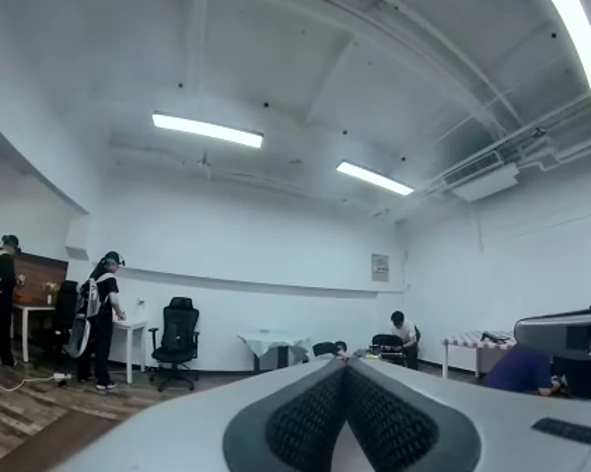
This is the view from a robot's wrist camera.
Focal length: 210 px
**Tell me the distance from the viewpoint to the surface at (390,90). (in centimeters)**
Close to 209.0 cm.

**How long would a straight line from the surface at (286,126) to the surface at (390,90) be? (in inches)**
My estimate is 56.8 in.

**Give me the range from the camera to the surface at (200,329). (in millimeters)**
About 3092 mm.

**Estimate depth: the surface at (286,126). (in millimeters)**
It's roughly 2868 mm from the lens.

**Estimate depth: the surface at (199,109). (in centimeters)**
I'd say 236.1 cm.

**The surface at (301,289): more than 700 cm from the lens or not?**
no

